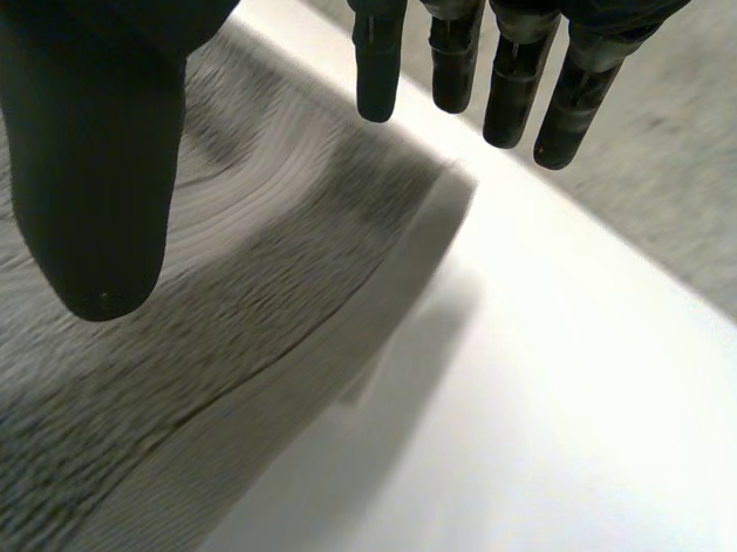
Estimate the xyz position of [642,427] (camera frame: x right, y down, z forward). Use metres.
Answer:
(0.225, 0.124, 0.380)

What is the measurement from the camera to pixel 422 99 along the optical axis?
519mm

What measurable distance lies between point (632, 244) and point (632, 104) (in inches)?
5.77

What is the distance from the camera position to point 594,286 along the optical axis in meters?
0.44

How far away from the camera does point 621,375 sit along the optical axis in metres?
0.40

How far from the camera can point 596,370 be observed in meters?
0.39

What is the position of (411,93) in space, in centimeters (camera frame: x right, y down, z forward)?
(4.9, -20.8, 52.2)

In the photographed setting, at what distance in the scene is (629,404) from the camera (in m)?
0.39

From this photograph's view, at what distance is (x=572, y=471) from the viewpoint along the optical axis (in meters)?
0.34

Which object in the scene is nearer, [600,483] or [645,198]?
[600,483]

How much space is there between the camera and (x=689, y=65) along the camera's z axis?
0.43m

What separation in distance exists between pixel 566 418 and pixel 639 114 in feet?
1.02

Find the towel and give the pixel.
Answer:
(226,298)

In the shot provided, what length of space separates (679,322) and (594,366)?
133mm

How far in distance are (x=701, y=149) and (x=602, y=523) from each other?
357 mm

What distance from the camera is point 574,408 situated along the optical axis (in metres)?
0.36
